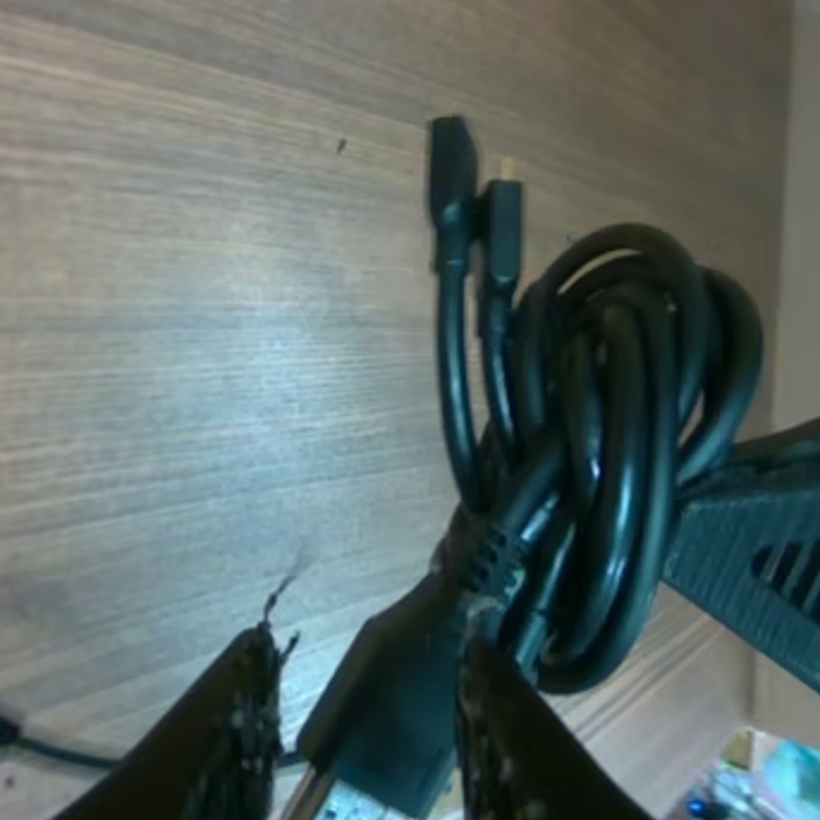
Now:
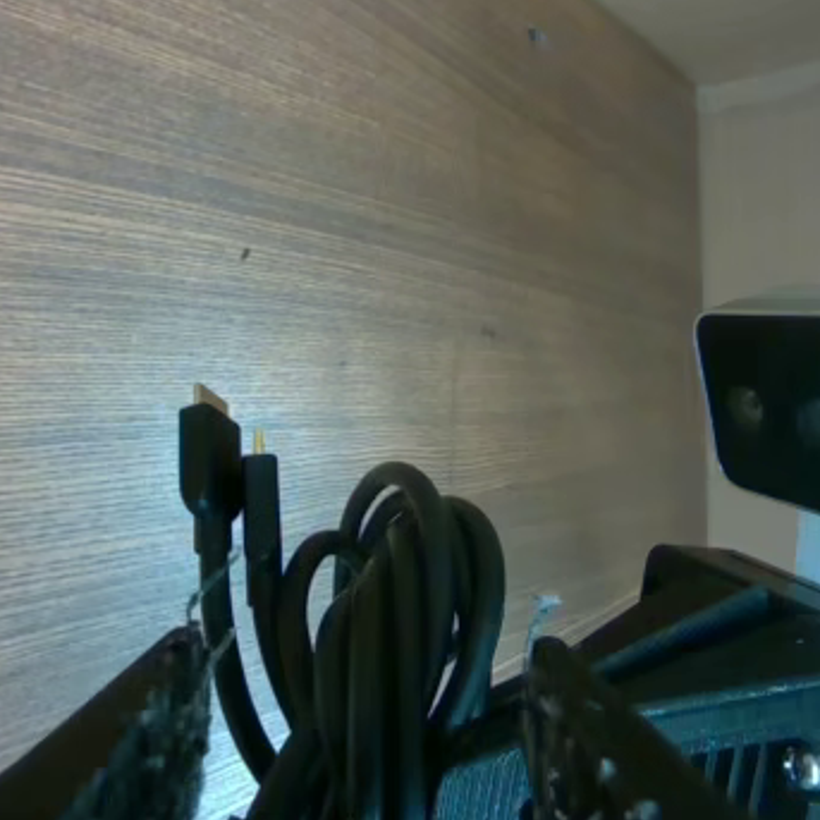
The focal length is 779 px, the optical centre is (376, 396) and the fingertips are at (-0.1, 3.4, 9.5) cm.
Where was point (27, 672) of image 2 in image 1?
[135, 550]
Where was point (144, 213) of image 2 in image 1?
[245, 98]
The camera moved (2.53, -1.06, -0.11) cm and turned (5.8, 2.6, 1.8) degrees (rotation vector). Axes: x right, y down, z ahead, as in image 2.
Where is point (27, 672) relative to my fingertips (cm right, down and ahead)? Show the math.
Same point in image 1: (135, 550)
Lens distortion: small
Without the rotation = (135, 550) rotated by (-5.8, -2.6, -1.8) degrees = (95, 645)
Parallax in x = 95 - 27 = 68 px
Pixels from centre = 95 - 376 = -281 px
Depth = (focal length * move right - pixels from centre * move ahead) / parallax = (779 * 2.53 - (-281) * (-0.11)) / 68 = (1970.87 - 30.91) / 68 = 1939.96 / 68 = 28.5 cm
Right of the camera ≈ -12.9 cm
Down from the camera ≈ 10.2 cm
From the fingertips = (right, down, depth) - fingertips = (-12.9, 10.2, 28.5) - (-0.1, 3.4, 9.5) = (-12.8, 6.8, 19.0) cm
Would closing now pinch that exact spot? no
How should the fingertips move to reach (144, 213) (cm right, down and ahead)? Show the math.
Same point in image 1: (245, 98)
Lens distortion: small
Without the rotation = (245, 98) rotated by (-5.8, -2.6, -1.8) degrees = (205, 188)
Parallax in x = 205 - 144 = 61 px
Pixels from centre = 205 - 376 = -171 px
Depth = (focal length * move right - pixels from centre * move ahead) / parallax = (779 * 2.53 - (-171) * (-0.11)) / 61 = (1970.87 - 18.81) / 61 = 1952.06 / 61 = 32.0 cm
Right of the camera = (x - centre x) * depth / focal length = (144 - 376) * 32.0 / 779 = -9.5 cm
Down from the camera = (y - centre y) * depth / focal length = (213 - 396) * 32.0 / 779 = -7.5 cm
From the fingertips = (right, down, depth) - fingertips = (-9.5, -7.5, 32.0) - (-0.1, 3.4, 9.5) = (-9.4, -10.9, 22.5) cm
Would closing now pinch that exact spot? no
